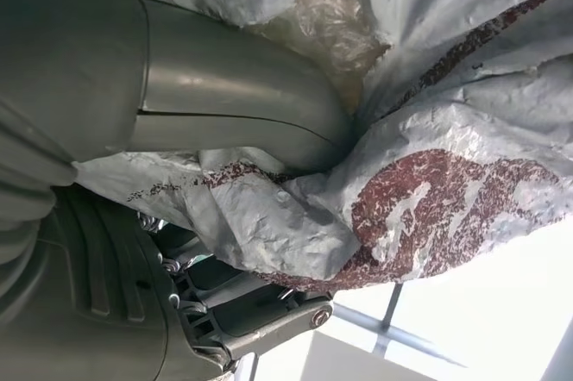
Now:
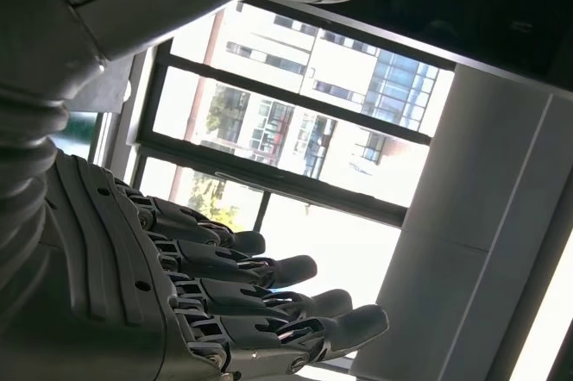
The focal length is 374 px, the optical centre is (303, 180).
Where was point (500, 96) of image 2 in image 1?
out of view
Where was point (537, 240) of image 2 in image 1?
out of view
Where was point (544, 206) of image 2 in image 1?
out of view
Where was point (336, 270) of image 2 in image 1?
[525, 259]
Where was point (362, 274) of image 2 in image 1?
[561, 267]
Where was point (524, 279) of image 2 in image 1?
out of view
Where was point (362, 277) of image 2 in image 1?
[560, 271]
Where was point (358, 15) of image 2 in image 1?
out of view
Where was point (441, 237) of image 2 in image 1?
out of view
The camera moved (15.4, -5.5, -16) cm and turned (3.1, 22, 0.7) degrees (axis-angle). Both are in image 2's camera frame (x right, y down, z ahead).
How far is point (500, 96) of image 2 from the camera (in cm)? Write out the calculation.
Same point in image 1: out of view, so can't triangulate
Depth by eye ≈ 206.3 cm
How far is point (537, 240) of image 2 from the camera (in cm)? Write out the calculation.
Same point in image 1: out of view, so can't triangulate
Depth by eye ≈ 218.3 cm
